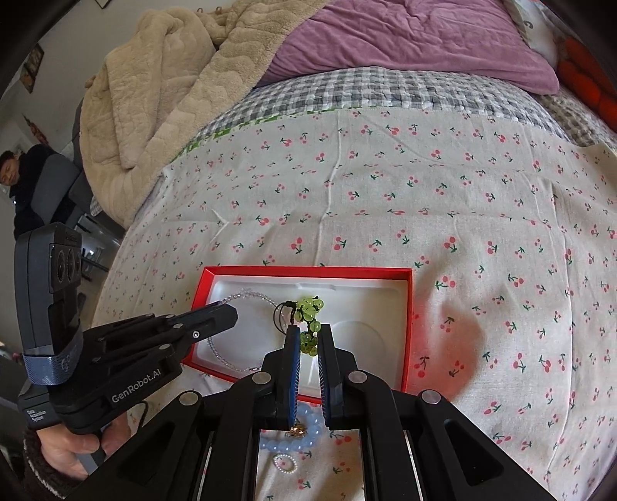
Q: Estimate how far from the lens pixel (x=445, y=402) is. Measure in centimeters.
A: Estimated at 6.0 cm.
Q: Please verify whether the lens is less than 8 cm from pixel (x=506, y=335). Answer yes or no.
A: no
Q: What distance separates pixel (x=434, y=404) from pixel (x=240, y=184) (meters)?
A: The distance is about 0.323 m.
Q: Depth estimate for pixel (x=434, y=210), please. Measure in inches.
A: Looks like 8.3 in.
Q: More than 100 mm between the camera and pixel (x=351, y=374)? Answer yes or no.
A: no
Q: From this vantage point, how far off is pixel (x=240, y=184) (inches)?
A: 12.0 in or so.
